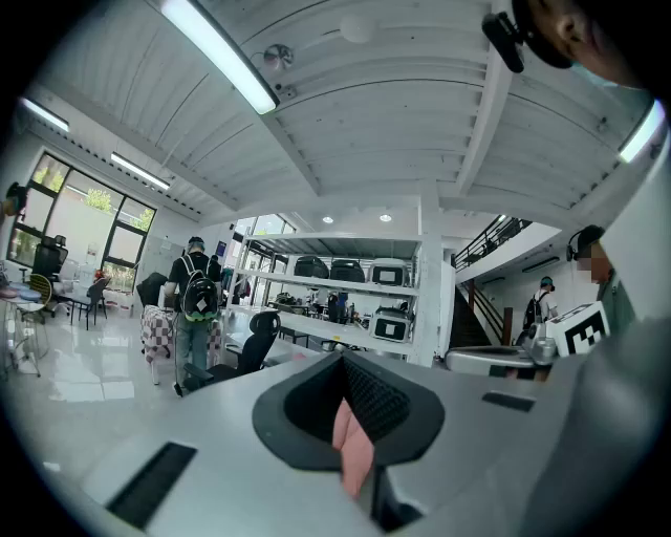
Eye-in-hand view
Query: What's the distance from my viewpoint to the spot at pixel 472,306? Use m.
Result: 3.49 meters
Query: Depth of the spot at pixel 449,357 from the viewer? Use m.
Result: 0.15 meters
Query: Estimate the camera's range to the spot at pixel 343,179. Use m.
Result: 1.82 meters
